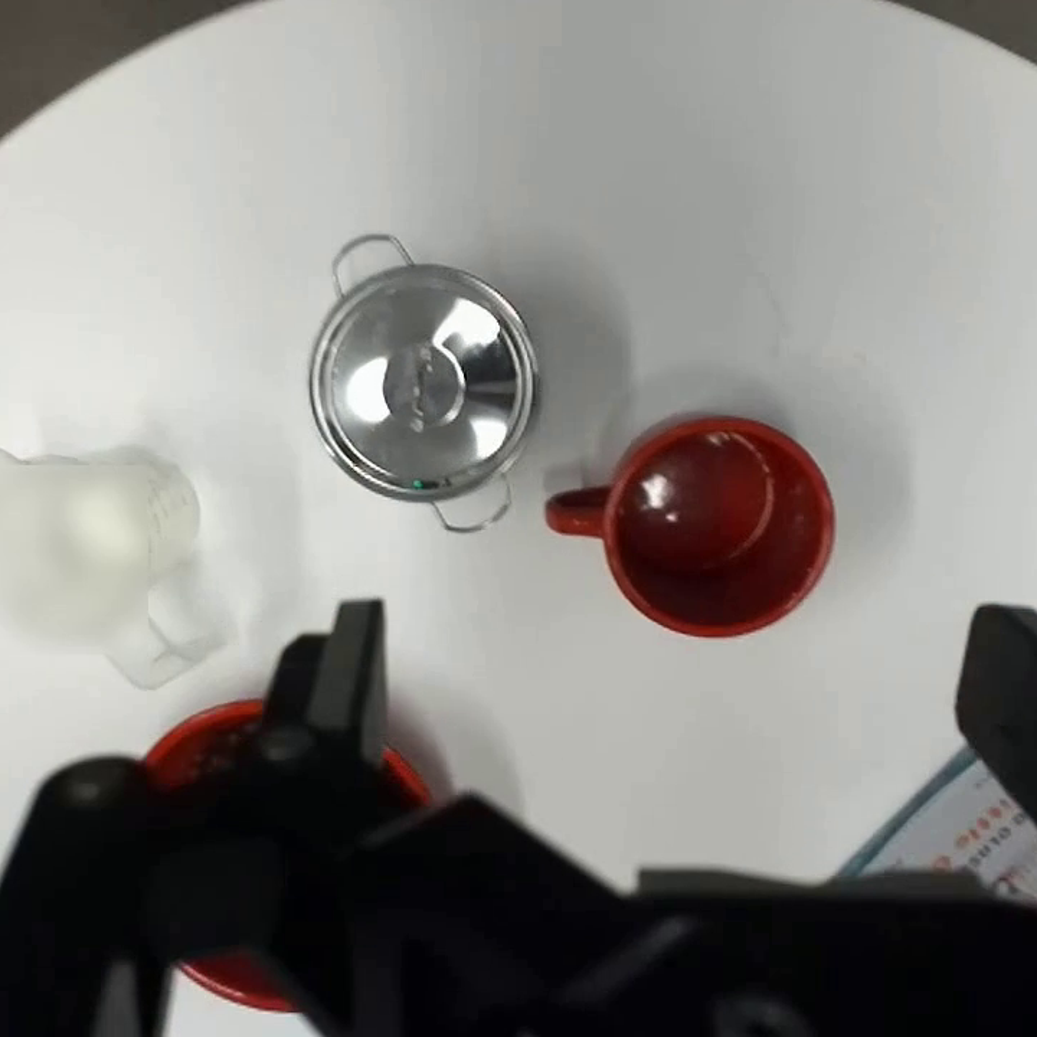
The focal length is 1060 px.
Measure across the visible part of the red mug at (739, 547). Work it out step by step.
Actual size ≈ 9.2 cm
Edge pixels: (633, 445), (798, 604)
Apparent size = √((798 − 633)² + (604 − 445)²) = 229 px
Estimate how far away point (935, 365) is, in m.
0.480
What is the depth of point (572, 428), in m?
0.504
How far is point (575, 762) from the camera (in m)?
0.540
